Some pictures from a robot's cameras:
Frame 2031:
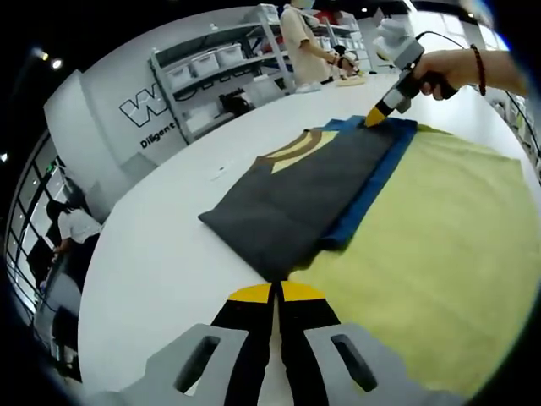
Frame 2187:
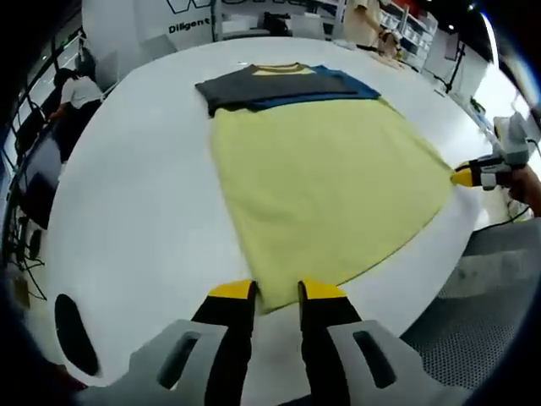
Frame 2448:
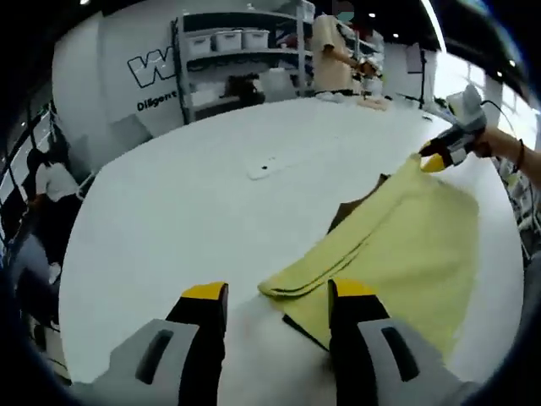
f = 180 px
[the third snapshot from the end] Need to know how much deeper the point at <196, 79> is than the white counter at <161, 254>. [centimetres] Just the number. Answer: 121.9
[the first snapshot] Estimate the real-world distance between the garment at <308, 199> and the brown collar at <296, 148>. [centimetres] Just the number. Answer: 14.0
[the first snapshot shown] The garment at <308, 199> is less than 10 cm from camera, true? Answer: no
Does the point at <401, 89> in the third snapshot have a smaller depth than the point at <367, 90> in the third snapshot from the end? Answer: no
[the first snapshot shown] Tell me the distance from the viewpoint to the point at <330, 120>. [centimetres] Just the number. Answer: 37.2
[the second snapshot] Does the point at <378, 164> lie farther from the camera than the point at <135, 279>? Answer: yes
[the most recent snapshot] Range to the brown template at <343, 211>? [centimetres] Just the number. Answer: 20.8
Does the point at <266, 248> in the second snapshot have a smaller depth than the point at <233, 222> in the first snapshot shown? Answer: yes
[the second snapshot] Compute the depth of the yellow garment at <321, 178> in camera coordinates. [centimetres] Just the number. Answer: 17.1
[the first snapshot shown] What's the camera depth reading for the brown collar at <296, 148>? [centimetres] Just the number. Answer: 28.7
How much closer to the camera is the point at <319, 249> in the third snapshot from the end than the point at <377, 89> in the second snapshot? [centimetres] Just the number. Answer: 20.1
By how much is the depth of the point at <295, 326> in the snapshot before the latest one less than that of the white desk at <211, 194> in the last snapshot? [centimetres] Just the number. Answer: 15.6
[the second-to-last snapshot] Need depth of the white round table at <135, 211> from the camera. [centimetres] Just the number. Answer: 14.4
